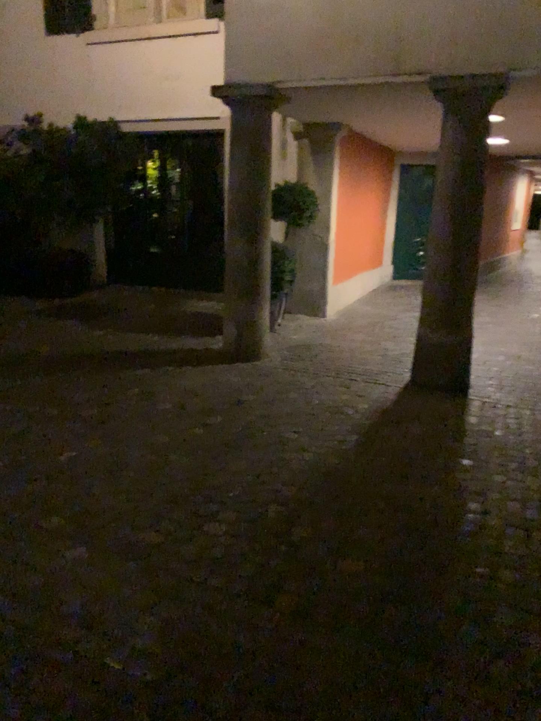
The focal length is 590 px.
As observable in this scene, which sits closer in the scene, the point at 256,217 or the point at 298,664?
the point at 298,664

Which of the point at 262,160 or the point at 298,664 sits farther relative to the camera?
the point at 262,160

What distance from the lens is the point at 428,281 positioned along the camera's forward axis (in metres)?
4.53

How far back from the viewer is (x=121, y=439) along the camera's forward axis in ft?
11.3

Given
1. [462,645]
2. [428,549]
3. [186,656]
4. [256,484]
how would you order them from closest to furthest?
[186,656], [462,645], [428,549], [256,484]

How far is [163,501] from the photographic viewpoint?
9.19ft

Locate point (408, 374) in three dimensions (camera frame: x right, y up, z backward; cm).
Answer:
(113, -18, -483)

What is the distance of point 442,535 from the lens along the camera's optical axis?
2623 millimetres

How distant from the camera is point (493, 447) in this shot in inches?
141

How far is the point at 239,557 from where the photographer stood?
2395mm

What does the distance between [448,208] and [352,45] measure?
133 centimetres

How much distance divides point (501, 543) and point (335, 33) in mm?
3383

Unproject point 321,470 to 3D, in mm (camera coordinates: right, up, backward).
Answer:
(278, -632, -3188)

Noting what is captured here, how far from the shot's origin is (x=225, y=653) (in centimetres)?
189

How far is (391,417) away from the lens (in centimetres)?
399

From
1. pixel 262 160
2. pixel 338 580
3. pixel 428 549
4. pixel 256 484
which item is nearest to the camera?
pixel 338 580

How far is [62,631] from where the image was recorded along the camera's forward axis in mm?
1937

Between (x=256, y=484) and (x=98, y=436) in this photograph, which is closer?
(x=256, y=484)

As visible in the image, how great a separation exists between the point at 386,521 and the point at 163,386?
2174 mm

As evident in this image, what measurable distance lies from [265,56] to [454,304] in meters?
2.38

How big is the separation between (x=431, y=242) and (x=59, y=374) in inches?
117

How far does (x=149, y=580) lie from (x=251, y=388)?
2265 mm

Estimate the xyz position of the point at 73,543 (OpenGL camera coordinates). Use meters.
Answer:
(-0.81, -0.78, -2.44)
